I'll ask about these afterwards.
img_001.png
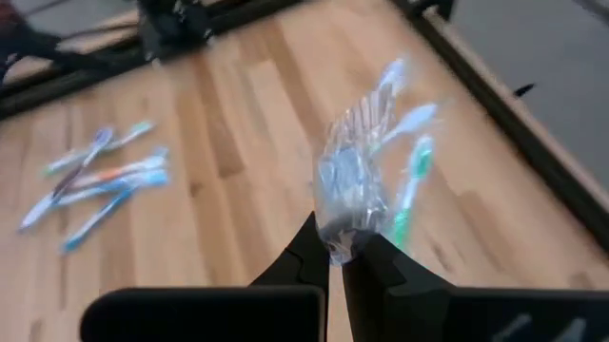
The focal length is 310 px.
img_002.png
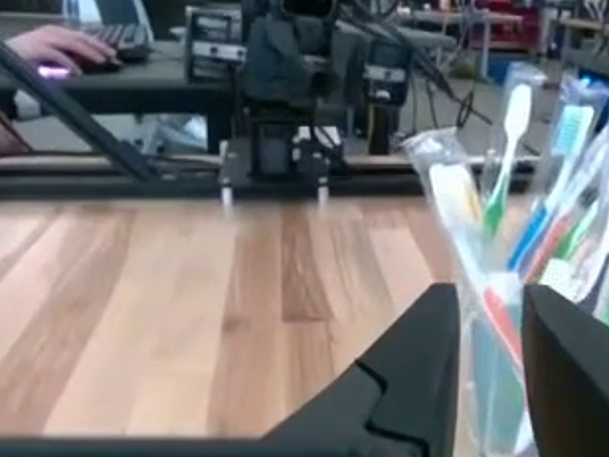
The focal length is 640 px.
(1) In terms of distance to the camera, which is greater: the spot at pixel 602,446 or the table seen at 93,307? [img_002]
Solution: table seen at 93,307
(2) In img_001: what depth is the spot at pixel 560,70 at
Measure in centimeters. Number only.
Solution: 137.5
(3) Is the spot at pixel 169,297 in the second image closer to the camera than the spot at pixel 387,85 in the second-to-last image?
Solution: no
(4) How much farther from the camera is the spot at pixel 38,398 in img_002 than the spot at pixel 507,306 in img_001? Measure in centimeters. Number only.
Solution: 38.8
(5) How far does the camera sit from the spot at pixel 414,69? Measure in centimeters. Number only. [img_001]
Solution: 45.3
